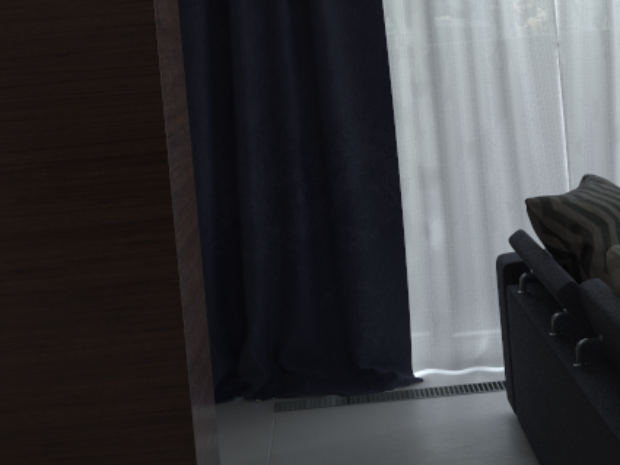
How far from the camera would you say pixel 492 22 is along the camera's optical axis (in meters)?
4.40

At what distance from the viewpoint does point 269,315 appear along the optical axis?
4.54 m

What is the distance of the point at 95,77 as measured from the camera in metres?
2.77

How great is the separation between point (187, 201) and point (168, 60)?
36cm

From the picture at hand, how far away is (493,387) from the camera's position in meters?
4.39

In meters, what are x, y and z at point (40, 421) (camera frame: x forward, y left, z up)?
(2.89, 0.58, -0.40)

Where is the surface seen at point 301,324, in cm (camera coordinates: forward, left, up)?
(452, 3, -31)

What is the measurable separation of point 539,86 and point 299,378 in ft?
4.30

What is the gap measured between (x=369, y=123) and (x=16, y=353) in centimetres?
188

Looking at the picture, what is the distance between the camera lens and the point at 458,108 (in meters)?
4.50

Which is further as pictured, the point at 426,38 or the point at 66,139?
the point at 426,38

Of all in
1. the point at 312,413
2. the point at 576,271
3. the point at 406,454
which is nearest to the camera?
the point at 576,271

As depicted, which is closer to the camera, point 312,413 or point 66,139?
point 66,139

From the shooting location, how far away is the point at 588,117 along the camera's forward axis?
4497mm

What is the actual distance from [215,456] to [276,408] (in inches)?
45.1

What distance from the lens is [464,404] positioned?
4.24 metres

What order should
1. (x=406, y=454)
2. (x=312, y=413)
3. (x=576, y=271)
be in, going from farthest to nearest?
(x=312, y=413), (x=406, y=454), (x=576, y=271)

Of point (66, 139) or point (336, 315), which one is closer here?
point (66, 139)

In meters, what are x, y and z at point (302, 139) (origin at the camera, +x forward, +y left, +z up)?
(4.45, 0.02, 0.32)

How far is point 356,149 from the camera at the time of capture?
14.5 feet

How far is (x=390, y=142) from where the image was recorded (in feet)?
14.6

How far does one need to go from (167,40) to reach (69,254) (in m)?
0.53

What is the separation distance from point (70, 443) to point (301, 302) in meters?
1.70
